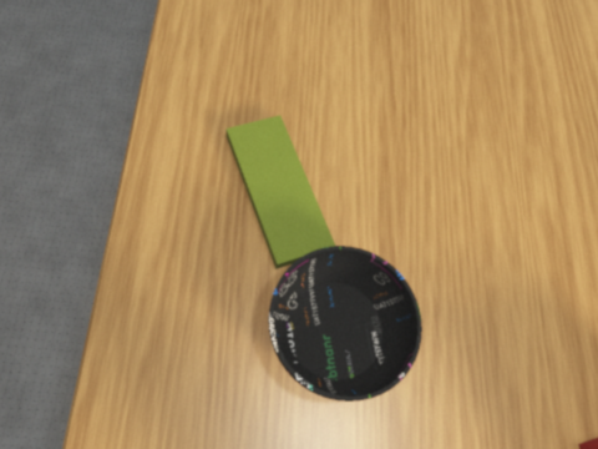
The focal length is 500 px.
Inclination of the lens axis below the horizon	66 degrees
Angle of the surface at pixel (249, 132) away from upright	90 degrees
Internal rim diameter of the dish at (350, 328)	2.7 inches
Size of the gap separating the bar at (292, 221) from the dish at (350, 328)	0.3 inches
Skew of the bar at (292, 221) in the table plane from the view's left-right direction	69 degrees
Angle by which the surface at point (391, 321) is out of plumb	33 degrees
